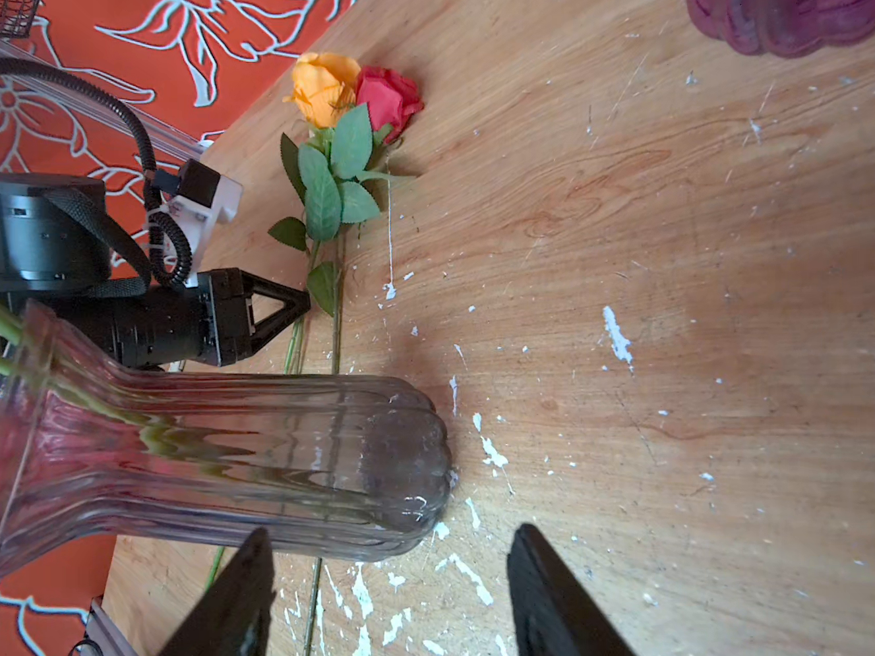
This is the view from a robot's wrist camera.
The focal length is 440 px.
Setting something down next to the vase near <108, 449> but not between the small red rose near <385, 89> and the vase, which side of the vase should it go, right or left?
A) right B) left
B) left
Counting items across the picture from one side, which side, right or left, should you count from for the small red rose near <385, 89> to be counted before the vase?
A) left B) right
B) right
